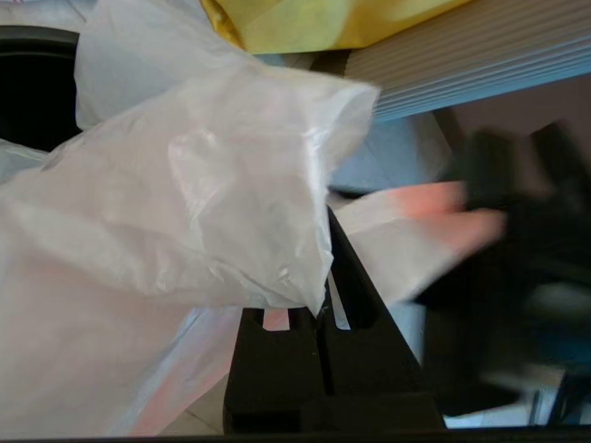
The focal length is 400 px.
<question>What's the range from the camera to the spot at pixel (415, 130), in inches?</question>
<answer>It's about 37.8 in away.</answer>
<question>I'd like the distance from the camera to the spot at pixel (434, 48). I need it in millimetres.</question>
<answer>Looks like 534 mm.</answer>
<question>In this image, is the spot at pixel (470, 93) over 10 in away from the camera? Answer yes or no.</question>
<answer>yes</answer>
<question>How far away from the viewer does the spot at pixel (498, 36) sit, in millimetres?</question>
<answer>Its depth is about 473 mm.</answer>
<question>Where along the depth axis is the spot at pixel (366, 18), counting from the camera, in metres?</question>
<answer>Around 0.556 m.</answer>
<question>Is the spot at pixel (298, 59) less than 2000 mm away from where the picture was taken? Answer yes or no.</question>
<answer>yes</answer>
